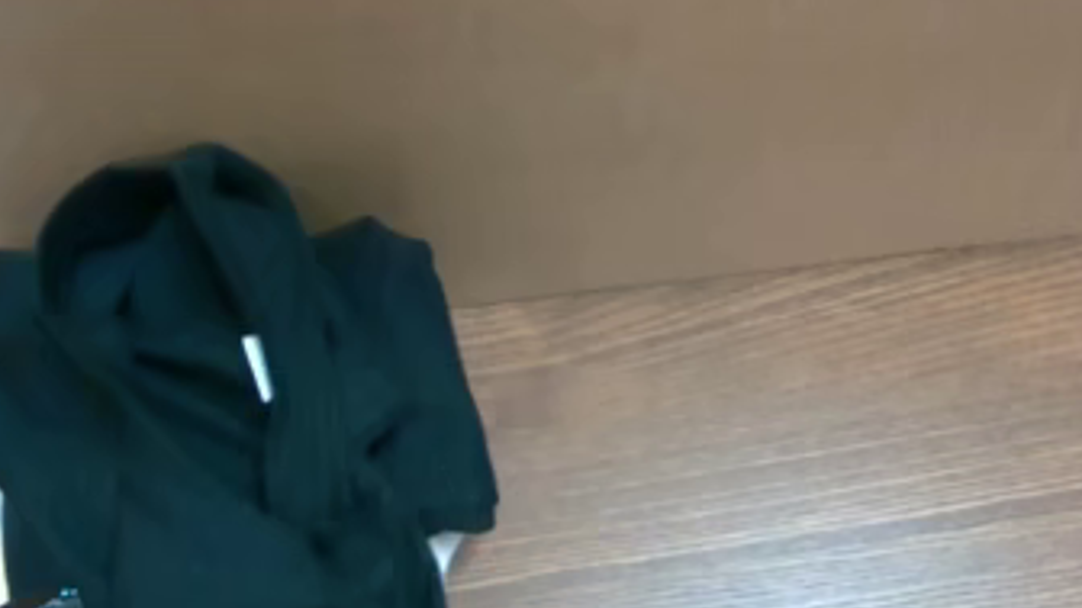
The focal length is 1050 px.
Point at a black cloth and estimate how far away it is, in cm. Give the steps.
Location: (230, 516)
Endpoints: (4, 529), (473, 399)
Apparent size = √((473 − 4)² + (529 − 399)²) = 487 px
Real size ≈ 19.5 cm
Distance = focal length × real size / apparent size = 1050 × 19.5 / 487 = 42.0 cm
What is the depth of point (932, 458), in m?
0.58
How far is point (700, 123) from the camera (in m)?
0.49
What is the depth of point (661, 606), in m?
0.53
